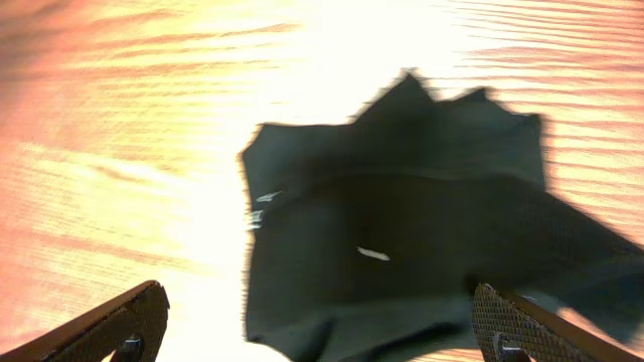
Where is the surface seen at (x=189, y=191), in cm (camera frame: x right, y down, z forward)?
(-10.3, 1.0, 25.9)

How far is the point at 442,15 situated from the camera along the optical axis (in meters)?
0.223

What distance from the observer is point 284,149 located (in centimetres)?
24.5

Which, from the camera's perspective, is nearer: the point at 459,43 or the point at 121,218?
the point at 459,43

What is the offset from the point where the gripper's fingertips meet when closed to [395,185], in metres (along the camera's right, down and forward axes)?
(0.055, -0.031, 0.138)

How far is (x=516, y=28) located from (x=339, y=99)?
5.03 inches

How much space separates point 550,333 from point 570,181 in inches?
8.15

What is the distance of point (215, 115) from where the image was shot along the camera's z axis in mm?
250

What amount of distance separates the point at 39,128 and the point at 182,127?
0.128 m

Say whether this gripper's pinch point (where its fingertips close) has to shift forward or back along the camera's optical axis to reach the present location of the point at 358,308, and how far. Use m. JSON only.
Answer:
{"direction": "forward", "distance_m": 0.124}

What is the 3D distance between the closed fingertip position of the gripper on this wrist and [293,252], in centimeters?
14.4

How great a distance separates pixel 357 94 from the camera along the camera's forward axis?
23.6cm

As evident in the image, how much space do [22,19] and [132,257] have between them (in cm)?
21.2

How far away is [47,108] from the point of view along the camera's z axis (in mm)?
267

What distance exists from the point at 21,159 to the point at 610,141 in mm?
453

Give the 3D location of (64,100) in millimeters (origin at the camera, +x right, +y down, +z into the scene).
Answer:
(-208, -65, 265)

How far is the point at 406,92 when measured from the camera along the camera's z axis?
0.231 metres

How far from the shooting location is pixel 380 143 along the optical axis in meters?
0.236

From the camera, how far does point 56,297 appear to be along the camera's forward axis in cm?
28.5

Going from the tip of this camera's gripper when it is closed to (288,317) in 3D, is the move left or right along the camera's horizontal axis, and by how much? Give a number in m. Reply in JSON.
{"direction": "left", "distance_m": 0.022}

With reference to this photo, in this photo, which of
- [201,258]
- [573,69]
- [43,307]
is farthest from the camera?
[43,307]

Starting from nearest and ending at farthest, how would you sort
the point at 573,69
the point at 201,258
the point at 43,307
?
the point at 573,69 < the point at 201,258 < the point at 43,307

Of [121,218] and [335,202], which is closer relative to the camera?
[335,202]

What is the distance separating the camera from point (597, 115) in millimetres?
218

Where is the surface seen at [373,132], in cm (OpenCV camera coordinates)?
(4.0, -3.4, 23.6)

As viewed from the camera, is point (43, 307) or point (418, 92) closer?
point (418, 92)

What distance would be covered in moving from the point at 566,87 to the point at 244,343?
305 mm
